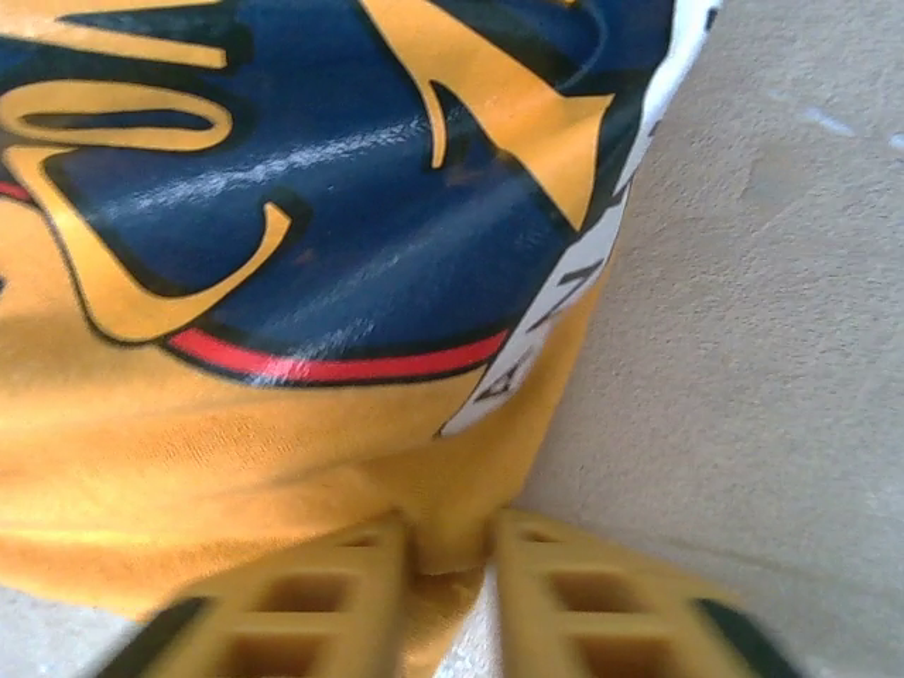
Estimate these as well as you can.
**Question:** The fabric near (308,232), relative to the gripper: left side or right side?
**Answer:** left

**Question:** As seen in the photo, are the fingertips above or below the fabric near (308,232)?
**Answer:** below

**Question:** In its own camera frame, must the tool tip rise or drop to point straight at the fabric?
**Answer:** up

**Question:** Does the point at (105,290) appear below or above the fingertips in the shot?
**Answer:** above

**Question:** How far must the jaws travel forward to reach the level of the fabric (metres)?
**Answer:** 0.008m

